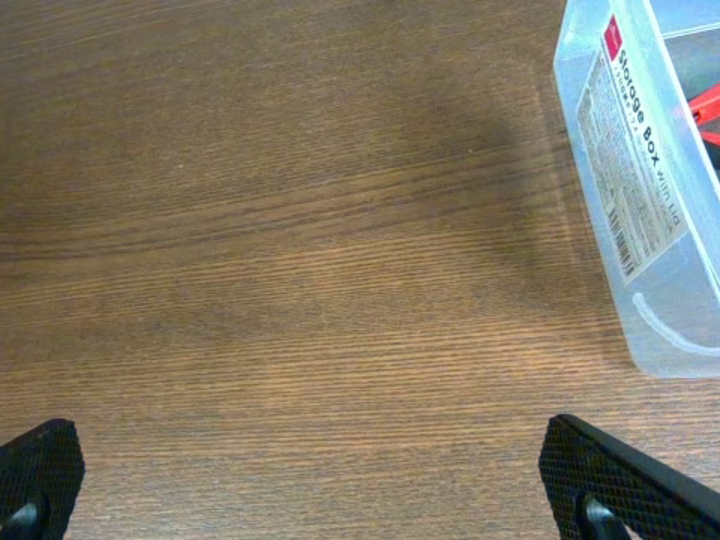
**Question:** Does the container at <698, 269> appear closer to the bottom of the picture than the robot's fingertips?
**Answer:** no

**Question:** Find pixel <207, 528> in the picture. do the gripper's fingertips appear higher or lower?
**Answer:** higher

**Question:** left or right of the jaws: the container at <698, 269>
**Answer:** right

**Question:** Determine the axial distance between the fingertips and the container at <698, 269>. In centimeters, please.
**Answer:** 4.0 centimeters

